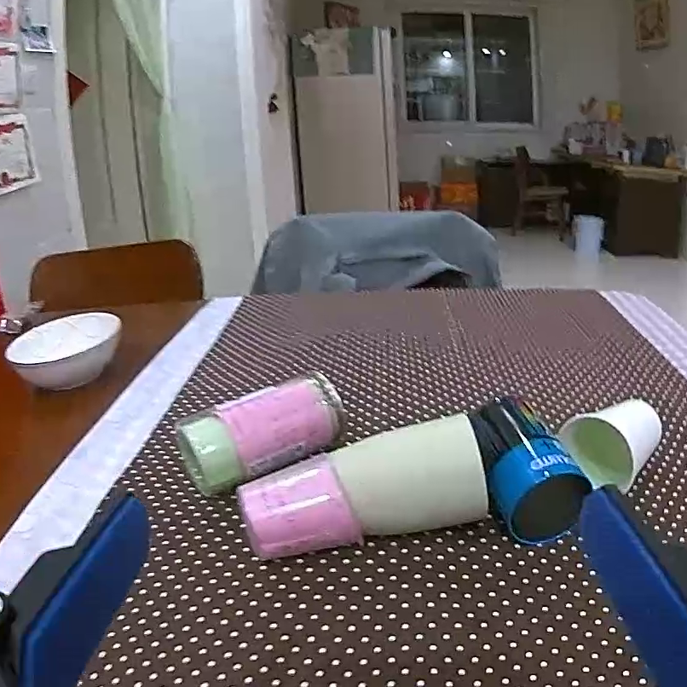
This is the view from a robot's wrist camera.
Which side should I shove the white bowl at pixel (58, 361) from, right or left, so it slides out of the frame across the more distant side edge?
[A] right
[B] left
B
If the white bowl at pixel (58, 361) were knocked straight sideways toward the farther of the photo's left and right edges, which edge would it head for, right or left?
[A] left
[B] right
B
